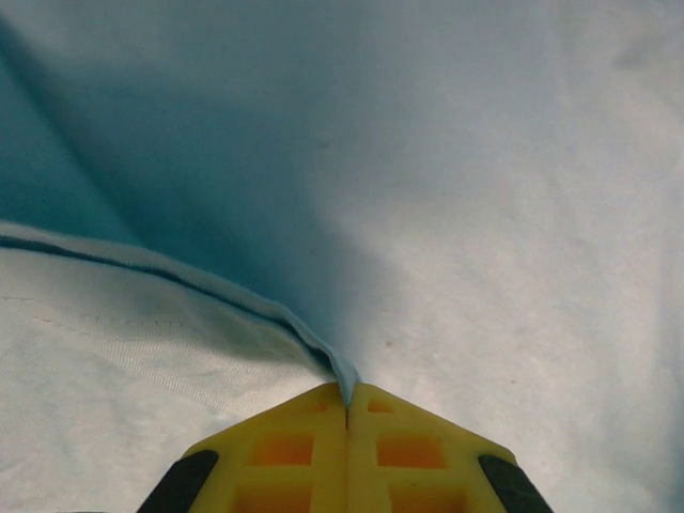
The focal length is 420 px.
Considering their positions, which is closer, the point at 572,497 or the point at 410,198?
the point at 410,198

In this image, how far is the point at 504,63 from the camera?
0.383 feet

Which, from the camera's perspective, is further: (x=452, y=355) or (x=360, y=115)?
(x=452, y=355)

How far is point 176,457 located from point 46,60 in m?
0.126

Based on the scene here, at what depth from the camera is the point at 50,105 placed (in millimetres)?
93

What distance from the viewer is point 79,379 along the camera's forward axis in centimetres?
12.3

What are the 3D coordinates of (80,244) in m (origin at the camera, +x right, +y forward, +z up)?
(-0.067, 0.105, 0.003)

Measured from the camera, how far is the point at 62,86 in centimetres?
9.2

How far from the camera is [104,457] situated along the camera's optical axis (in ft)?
0.447

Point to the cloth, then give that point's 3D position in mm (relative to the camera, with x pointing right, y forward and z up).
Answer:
(320, 346), at (-7, 127, -28)

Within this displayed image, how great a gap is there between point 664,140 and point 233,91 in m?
0.144

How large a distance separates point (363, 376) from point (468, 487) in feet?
0.314

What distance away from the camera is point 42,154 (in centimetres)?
9.7

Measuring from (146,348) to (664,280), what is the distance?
0.651 ft

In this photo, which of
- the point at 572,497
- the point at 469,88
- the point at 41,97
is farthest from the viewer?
the point at 572,497

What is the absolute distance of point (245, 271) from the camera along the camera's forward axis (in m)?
0.122

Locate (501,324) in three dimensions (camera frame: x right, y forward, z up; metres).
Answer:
(0.061, 0.157, -0.026)

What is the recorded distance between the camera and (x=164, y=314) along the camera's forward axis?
0.115 metres
